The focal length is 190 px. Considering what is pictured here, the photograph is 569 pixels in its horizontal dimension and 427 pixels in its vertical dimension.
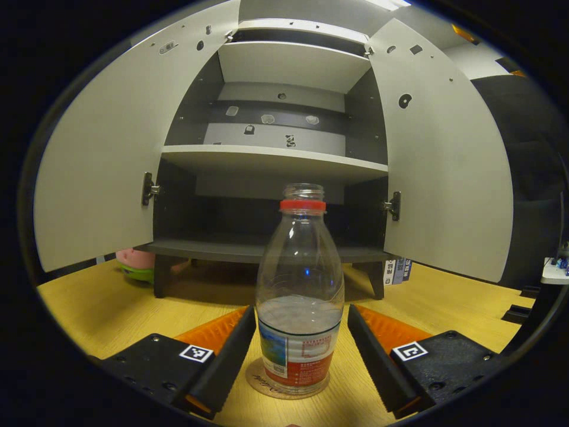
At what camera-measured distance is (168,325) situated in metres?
0.231

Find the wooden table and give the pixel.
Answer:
(100, 308)

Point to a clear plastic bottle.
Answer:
[300, 284]

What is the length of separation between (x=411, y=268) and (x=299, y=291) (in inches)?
20.78

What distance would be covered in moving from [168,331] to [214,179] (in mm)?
507

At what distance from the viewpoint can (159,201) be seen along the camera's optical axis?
0.338 meters

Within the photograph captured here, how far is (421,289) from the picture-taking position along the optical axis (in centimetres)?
39.2

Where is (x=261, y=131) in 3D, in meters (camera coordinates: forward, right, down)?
(0.621, -0.089, -0.332)

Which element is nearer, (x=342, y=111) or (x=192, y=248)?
(x=192, y=248)

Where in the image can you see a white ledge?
(554,275)

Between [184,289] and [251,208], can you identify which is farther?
[251,208]

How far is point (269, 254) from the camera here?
12.6 cm

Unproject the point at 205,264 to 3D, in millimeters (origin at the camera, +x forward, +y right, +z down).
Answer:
(560, -258, 187)

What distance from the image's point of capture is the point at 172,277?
426 mm

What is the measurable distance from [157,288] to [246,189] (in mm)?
425

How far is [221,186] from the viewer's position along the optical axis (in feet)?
1.932

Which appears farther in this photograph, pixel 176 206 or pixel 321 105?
pixel 321 105

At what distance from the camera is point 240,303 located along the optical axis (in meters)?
0.360

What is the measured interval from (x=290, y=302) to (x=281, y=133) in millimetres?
650

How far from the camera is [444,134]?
20.1 cm

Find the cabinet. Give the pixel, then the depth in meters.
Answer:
(272, 157), 0.362 meters
